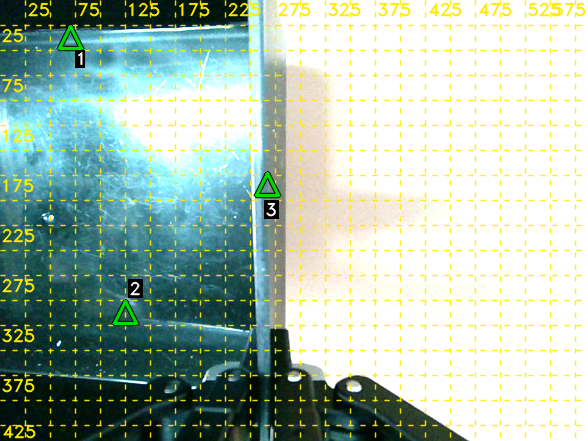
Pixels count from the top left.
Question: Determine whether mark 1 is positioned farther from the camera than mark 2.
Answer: no

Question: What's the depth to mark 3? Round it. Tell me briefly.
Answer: 11 cm from the camera.

